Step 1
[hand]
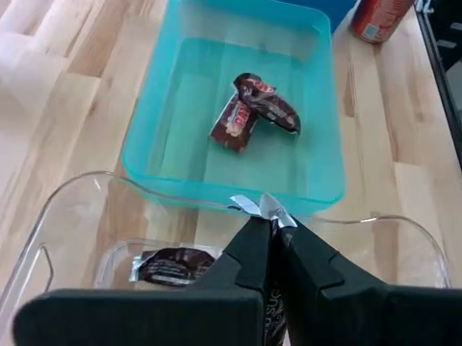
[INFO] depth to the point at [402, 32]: 493 millimeters.
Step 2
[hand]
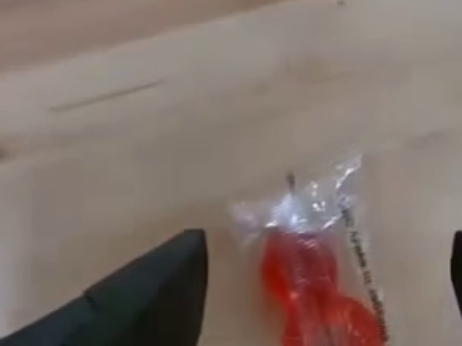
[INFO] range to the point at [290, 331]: 130 millimeters.
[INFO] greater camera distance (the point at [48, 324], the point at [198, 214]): The point at [198, 214].
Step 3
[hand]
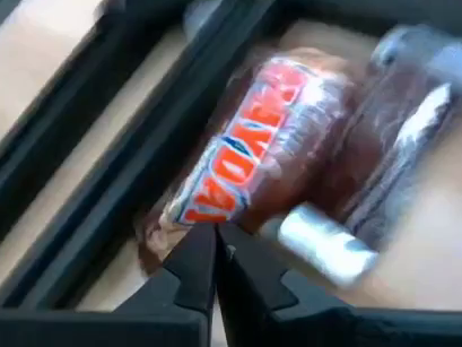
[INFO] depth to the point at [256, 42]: 139 millimeters.
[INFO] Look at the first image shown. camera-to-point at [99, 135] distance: 329 millimeters.
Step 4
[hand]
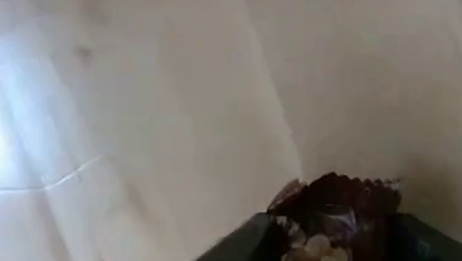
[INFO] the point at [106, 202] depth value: 139 millimeters.
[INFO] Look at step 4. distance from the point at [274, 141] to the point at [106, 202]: 61 millimeters.
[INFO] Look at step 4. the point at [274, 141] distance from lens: 115 millimeters.
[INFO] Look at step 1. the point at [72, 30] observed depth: 391 millimeters.
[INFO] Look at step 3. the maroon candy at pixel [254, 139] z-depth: 112 millimeters.
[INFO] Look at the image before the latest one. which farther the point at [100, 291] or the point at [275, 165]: The point at [100, 291].
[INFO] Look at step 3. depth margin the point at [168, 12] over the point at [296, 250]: 39 millimeters.
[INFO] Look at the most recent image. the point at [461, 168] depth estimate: 96 millimeters.
